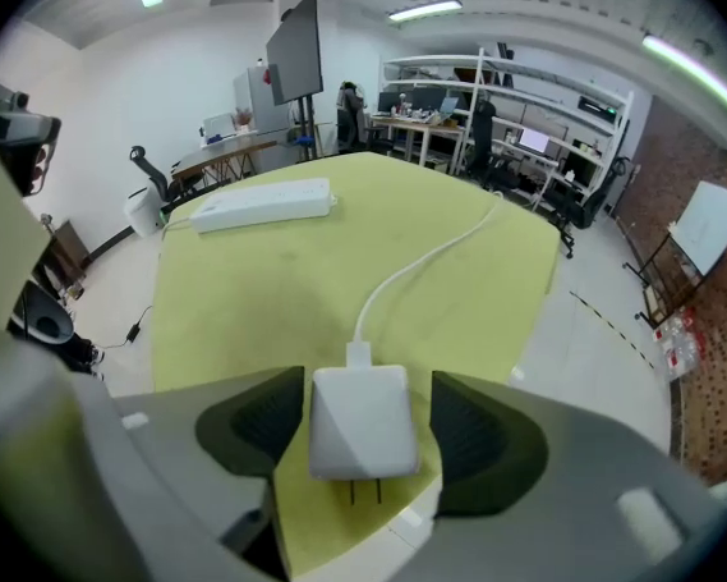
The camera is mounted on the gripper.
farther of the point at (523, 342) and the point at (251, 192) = point at (251, 192)
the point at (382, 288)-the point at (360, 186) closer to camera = point at (382, 288)
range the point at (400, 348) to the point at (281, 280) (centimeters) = 12.8
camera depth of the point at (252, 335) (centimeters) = 14.6
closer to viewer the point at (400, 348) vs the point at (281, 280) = point at (400, 348)
